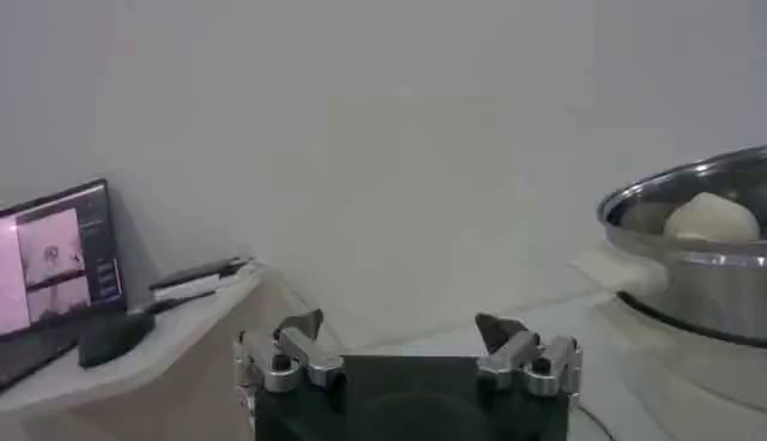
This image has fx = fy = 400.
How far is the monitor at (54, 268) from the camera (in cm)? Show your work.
Real size: about 23.7 cm
Endpoints: (43, 197), (63, 319)
Size in the image = sqrt((63 - 43)^2 + (319 - 197)^2) = 124 px
Depth = focal length * real size / size in the image = 400 * 23.7 / 124 = 76.5 cm
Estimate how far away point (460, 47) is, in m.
0.620
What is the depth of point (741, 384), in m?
0.281
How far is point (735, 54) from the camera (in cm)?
57.7
